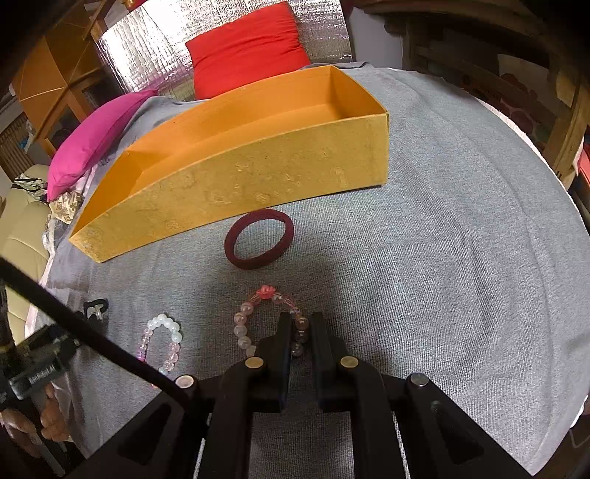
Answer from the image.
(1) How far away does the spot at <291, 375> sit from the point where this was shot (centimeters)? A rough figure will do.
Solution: About 11 cm from the camera.
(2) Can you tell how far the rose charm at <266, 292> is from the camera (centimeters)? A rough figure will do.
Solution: Roughly 14 cm from the viewpoint.
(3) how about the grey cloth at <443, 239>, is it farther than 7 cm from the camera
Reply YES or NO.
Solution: YES.
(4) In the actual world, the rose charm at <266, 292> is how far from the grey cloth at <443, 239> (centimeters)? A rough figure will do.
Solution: About 12 cm apart.
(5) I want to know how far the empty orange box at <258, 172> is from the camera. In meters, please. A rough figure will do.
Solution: About 0.15 m.
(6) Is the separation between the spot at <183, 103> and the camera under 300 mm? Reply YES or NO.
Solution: NO.
